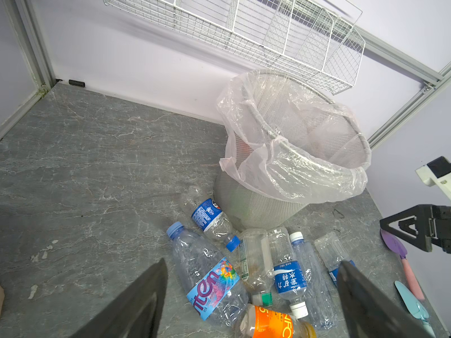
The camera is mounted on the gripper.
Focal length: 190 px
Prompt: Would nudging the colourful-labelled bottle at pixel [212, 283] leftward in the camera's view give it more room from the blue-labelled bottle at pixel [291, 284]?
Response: Yes

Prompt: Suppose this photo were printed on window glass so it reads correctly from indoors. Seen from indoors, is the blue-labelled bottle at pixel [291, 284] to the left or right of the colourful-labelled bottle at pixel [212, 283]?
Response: Right

